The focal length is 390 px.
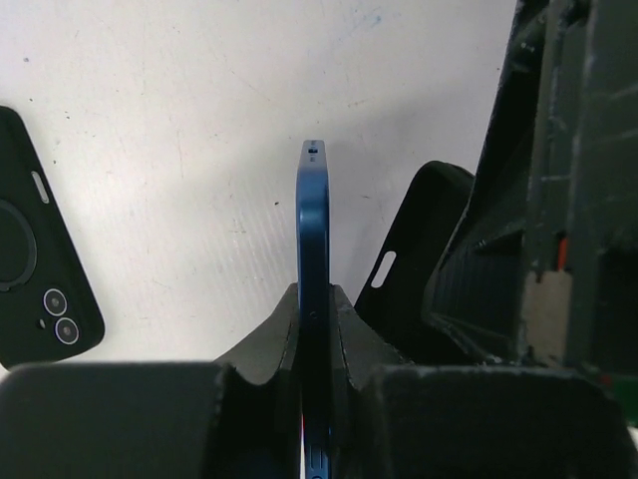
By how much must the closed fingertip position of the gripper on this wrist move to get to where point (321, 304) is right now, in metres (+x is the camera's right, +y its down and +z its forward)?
(0.002, -0.002, -0.049)

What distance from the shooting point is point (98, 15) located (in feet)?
0.65

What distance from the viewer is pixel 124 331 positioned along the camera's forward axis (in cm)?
22.6

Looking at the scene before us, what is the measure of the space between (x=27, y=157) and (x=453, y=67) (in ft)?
0.74

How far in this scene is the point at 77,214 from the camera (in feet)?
0.72

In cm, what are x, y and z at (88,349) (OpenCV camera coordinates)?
(-13.5, 6.0, 22.5)

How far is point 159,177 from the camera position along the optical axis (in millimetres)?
203

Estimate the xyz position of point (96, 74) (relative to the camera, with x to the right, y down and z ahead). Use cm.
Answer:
(-11.8, -9.0, 20.3)

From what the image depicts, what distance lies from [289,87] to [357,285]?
0.10 metres

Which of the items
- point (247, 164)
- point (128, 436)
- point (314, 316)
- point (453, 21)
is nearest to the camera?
point (128, 436)

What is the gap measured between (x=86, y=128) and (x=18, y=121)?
0.04 m

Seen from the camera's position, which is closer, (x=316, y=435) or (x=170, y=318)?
(x=316, y=435)

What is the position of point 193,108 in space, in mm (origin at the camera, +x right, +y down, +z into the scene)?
(-63, -68, 192)

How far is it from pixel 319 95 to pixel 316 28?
28 millimetres

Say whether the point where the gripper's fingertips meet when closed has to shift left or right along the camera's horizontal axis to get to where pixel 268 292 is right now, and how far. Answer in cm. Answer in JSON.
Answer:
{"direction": "left", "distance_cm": 2.5}

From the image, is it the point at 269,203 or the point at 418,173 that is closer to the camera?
the point at 418,173

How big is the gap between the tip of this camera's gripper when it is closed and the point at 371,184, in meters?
0.06

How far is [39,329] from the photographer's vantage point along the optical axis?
22.9 cm

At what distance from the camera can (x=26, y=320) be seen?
231mm

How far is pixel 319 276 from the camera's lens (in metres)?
0.10

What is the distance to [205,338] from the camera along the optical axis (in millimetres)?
212

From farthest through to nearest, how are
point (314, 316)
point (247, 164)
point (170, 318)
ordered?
point (170, 318) > point (247, 164) > point (314, 316)

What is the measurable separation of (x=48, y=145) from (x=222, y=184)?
0.362ft

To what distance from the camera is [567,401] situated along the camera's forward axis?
1.25 inches

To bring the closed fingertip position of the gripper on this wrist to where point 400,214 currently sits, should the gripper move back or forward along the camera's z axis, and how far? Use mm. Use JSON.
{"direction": "forward", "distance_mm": 24}

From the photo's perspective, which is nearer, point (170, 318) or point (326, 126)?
point (326, 126)

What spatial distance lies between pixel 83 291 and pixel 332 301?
173 millimetres
